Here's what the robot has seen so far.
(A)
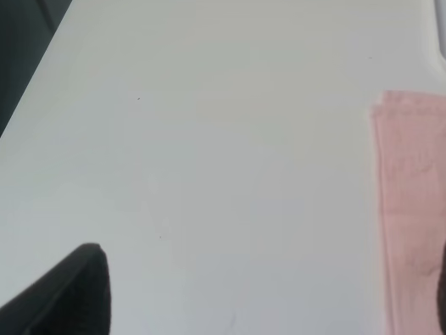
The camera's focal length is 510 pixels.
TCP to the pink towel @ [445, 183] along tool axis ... 250 mm
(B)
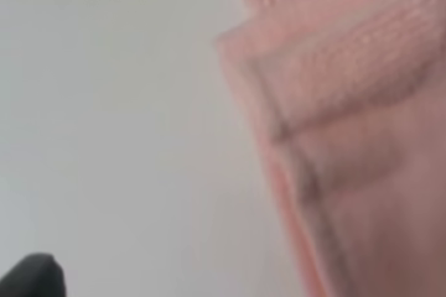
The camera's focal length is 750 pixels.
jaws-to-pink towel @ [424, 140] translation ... 37 mm to the right, 2 mm up and 47 mm forward
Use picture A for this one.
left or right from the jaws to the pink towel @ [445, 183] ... Right
